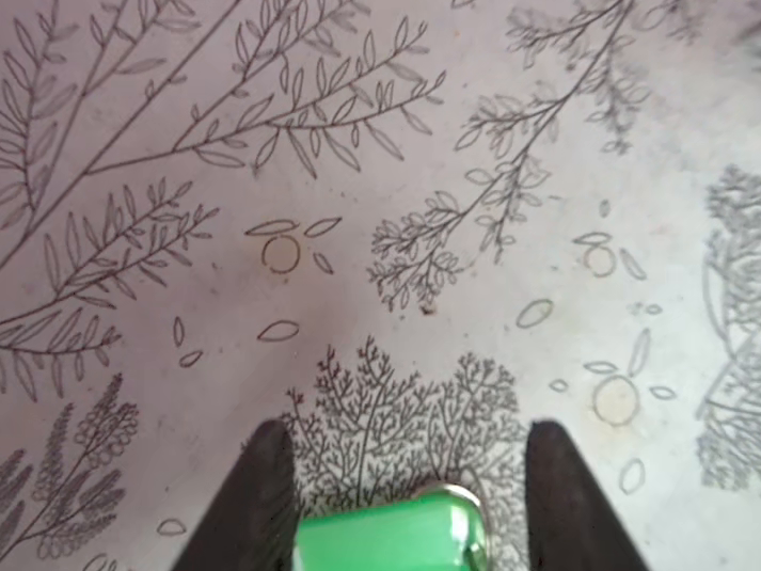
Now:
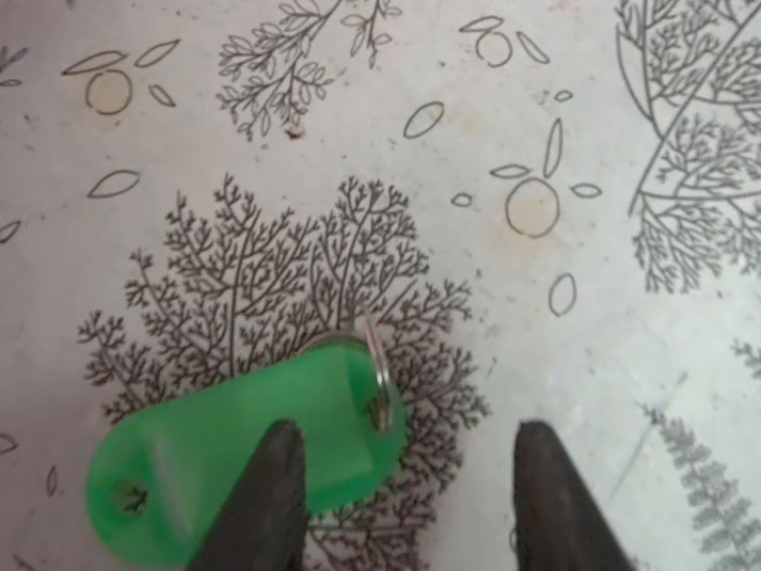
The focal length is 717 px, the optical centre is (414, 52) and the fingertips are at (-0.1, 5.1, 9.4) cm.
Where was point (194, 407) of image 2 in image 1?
[326, 525]
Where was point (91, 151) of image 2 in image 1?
[262, 301]
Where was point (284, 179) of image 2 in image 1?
[415, 347]
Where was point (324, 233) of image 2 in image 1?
[443, 396]
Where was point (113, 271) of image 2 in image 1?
[272, 402]
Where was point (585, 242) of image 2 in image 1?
[656, 436]
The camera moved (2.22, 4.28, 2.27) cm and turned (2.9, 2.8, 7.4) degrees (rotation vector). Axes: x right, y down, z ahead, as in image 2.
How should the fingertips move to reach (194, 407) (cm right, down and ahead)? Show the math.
Match in image 1: (326, 525)
Lens distortion: small, but non-square pixels can throw off triangulation
Depth by eye ≈ 10.4 cm
Right of the camera ≈ -3.2 cm
Down from the camera ≈ 4.8 cm
From the fingertips = (right, down, depth) - fingertips = (-3.2, 4.8, 10.4) - (-0.1, 5.1, 9.4) = (-3.1, -0.3, 1.0) cm
Between the fingers? maybe
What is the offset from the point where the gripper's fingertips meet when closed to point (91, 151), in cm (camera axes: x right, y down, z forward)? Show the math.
Match in image 1: (262, 301)
Lens distortion: small
Without the rotation = (262, 301) rotated by (-2.9, -2.8, -7.4) degrees = (259, 366)
Disparity in y = 366 - 151 = 215 px
Pixels from centre = 366 - 52 = 314 px
Depth = (focal length * move down - pixels from centre * move ahead) / disparity = (717 * 4.28 - 314 * 2.27) / 215 = (3068.76 - 712.78) / 215 = 2355.98 / 215 = 11.0 cm
Right of the camera = (x - centre x) * depth / focal length = (91 - 414) * 11.0 / 717 = -5.0 cm
Down from the camera = (y - centre y) * depth / focal length = (151 - 52) * 11.0 / 717 = 1.5 cm
From the fingertips = (right, down, depth) - fingertips = (-5.0, 1.5, 11.0) - (-0.1, 5.1, 9.4) = (-4.9, -3.6, 1.6) cm
Between the fingers? no
